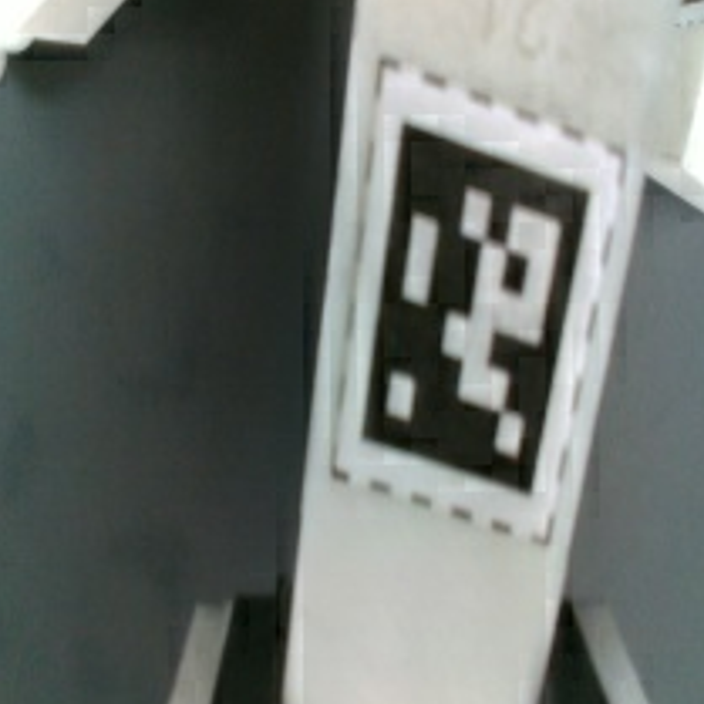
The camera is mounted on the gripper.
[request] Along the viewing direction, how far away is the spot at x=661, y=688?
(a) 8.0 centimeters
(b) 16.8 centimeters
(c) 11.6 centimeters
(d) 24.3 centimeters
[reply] b
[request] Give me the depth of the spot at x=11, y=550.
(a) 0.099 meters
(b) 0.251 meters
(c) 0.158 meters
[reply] c
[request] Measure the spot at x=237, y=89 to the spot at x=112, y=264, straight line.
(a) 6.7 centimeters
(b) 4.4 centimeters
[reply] b
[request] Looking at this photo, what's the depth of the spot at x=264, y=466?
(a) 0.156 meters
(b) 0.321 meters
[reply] a
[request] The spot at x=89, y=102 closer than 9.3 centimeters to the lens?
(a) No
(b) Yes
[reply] a
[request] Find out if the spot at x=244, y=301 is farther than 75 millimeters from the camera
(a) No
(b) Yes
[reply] b
